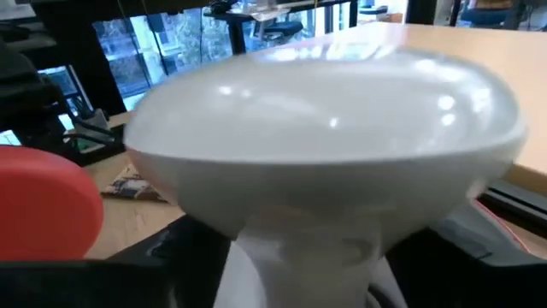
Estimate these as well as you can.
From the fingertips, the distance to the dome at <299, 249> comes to 4.0 centimetres.
